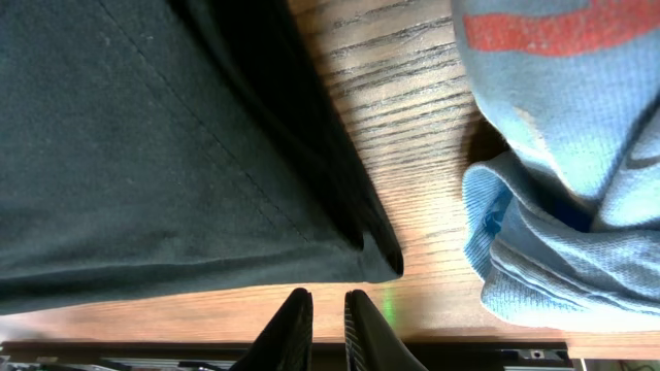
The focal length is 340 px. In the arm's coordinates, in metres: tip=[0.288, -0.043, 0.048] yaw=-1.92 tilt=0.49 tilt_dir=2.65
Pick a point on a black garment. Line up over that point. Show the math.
Black garment: pixel (187, 184)
Going straight down, the gripper lands at: (337, 165)
Gap right in the image ≈ -0.061 m
Gap up in the image ≈ -0.011 m
Image right, in the arm's axes = (cos(yaw), sin(yaw)) = (cos(-1.92), sin(-1.92)) = (-0.342, -0.940)
Image up, in the arm's axes = (-sin(yaw), cos(yaw)) = (0.940, -0.342)
Move = gap right × image right + gap up × image up = -0.061 × (-0.342, -0.940) + (-0.011) × (0.940, -0.342) = (0.011, 0.061) m
Target = tip + move = (0.288, -0.043) + (0.011, 0.061) = (0.299, 0.018) m
Distance to move = √(0.011² + 0.061²) = 0.062 m
Lined up already (within 0.02 m)? 0.062 ≥ 0.02, so no
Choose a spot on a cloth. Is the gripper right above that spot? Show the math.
Cloth: pixel (560, 56)
Going straight down, the gripper lands at: (337, 165)
Gap right in the image ≈ 0.031 m
Gap up in the image ≈ 0.072 m
Image right, in the arm's axes = (cos(yaw), sin(yaw)) = (cos(-1.92), sin(-1.92)) = (-0.342, -0.940)
Image up, in the arm's axes = (-sin(yaw), cos(yaw)) = (0.940, -0.342)
Move = gap right × image right + gap up × image up = 0.031 × (-0.342, -0.940) + 0.072 × (0.940, -0.342) = (0.057, -0.054) m
Target = tip + move = (0.288, -0.043) + (0.057, -0.054) = (0.345, -0.097) m
Distance to move = √(0.057² + (-0.054)²) = 0.079 m
Lined up (within 0.02 m)? 0.079 ≥ 0.02, so no
